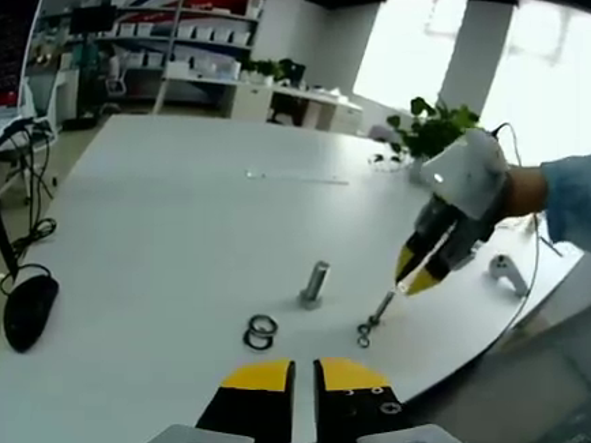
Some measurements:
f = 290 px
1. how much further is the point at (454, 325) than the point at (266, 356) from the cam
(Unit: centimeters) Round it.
11
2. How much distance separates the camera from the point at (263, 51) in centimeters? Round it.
499
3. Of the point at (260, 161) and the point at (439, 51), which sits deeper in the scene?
point at (439, 51)
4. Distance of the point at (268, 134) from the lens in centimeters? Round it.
111
